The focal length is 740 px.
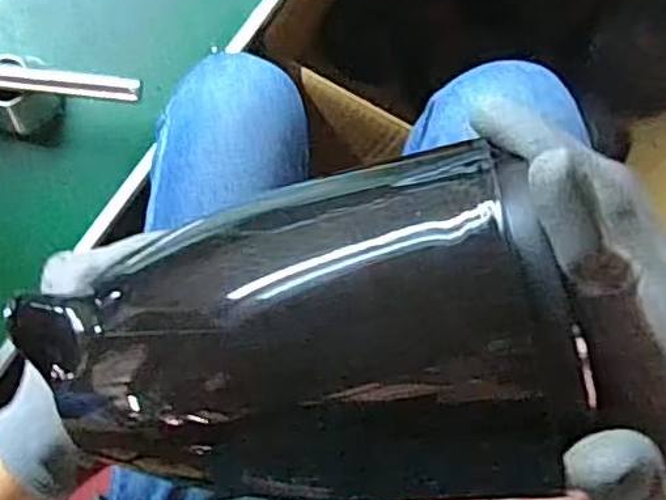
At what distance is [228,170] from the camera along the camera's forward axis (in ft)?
1.542

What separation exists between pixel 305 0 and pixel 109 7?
38.7 cm

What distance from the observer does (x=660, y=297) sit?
0.274 metres

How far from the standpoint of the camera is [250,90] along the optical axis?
477mm

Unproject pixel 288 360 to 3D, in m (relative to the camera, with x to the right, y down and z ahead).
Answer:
(-0.029, 0.062, 0.434)

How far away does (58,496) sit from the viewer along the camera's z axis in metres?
0.351

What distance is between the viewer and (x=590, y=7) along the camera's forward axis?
0.903 m

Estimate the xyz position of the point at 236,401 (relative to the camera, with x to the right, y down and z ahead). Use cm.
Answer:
(-5.6, 8.2, 41.4)

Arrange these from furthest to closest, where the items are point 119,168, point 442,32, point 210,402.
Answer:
1. point 442,32
2. point 119,168
3. point 210,402

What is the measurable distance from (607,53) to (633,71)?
0.035 metres

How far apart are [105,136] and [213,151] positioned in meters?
0.145

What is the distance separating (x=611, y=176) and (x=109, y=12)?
16.83 inches

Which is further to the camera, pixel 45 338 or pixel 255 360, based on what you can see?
pixel 255 360

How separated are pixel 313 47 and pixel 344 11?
0.059 meters

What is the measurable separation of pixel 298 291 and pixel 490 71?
0.210 m

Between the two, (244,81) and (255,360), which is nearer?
(255,360)

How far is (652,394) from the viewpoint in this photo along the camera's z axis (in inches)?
10.81

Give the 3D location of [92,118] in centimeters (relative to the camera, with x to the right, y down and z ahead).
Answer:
(-19.2, -10.4, 55.9)

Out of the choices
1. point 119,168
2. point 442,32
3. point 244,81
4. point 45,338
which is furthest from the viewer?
point 442,32

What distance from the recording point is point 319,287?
44.2 centimetres

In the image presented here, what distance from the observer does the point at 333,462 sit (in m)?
0.440

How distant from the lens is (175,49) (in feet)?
1.877
